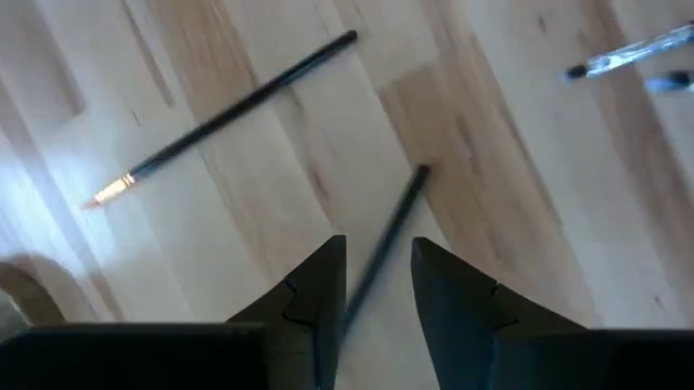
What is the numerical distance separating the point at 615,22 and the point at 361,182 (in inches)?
4.31

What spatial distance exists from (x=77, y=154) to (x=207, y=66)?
0.091 meters

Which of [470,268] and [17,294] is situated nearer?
[470,268]

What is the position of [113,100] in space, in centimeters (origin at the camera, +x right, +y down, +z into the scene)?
(-11.9, -4.9, 17.5)

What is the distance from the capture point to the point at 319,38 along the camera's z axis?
0.147 meters

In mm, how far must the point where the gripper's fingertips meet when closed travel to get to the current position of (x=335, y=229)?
53

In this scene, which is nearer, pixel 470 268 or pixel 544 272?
pixel 470 268

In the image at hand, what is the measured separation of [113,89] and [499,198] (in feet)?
0.622

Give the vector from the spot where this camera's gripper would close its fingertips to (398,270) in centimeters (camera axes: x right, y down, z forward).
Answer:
(1.2, 1.3, 4.6)

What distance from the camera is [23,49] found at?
0.182 meters

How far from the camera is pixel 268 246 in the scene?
16.8cm

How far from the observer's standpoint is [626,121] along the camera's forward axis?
0.128 meters

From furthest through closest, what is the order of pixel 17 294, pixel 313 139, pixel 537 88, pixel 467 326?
pixel 17 294 → pixel 313 139 → pixel 537 88 → pixel 467 326

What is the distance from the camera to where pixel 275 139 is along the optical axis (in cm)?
15.9

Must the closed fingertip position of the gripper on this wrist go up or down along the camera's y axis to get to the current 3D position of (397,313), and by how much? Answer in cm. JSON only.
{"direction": "down", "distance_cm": 3.4}

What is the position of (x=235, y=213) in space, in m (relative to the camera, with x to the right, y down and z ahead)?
(-0.055, 0.008, 0.169)

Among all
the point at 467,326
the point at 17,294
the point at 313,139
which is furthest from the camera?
the point at 17,294

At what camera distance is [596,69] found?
0.127 metres

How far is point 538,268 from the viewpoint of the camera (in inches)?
5.62

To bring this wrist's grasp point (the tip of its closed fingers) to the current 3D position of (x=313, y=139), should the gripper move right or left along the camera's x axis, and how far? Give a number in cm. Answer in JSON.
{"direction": "left", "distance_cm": 2.6}

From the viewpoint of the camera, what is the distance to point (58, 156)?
7.40 inches

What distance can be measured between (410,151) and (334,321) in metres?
0.087

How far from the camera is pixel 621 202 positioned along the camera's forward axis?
0.132 metres

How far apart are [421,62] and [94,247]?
0.640 ft

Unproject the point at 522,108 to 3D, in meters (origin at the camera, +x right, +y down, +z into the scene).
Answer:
(0.067, -0.034, 0.135)

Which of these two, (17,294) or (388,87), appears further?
(17,294)

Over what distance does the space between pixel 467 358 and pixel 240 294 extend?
0.134m
